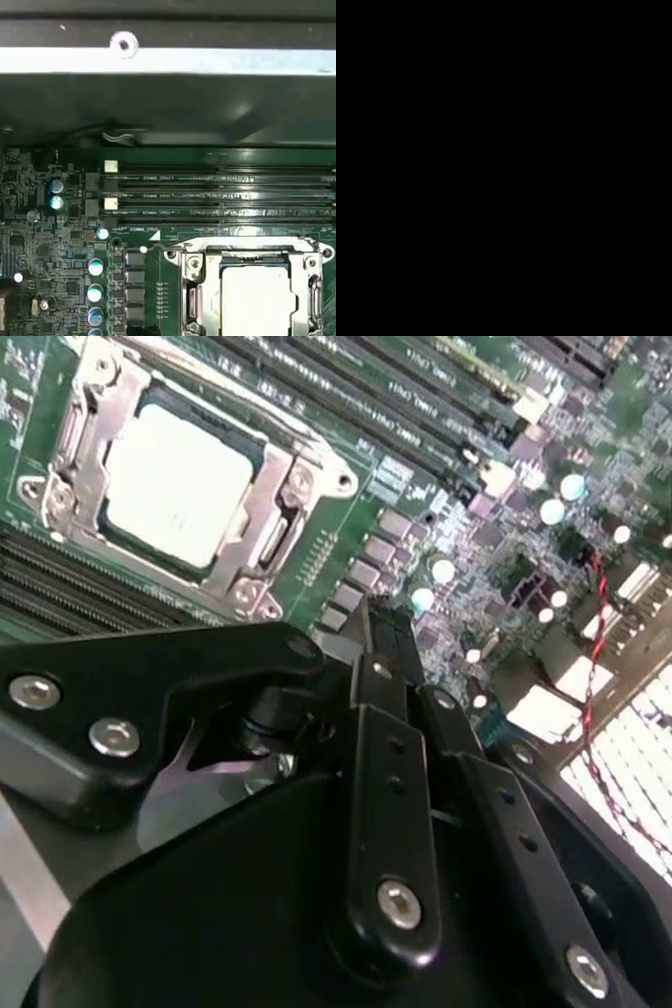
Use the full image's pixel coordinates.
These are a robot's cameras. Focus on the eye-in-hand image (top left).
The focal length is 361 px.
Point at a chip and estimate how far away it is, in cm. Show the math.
Location: (257, 302)
Opposite edges: (220, 304), (294, 304)
Size in the image = 294 − 220 = 74 px
Real size ≈ 4.4 cm
Distance = focal length × real size / size in the image = 361 × 4.4 / 74 = 21.5 cm
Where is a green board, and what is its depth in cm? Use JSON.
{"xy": [54, 269], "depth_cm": 21.1}
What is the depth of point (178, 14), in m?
0.066
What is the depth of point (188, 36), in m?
0.066
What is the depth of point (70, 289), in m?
0.210
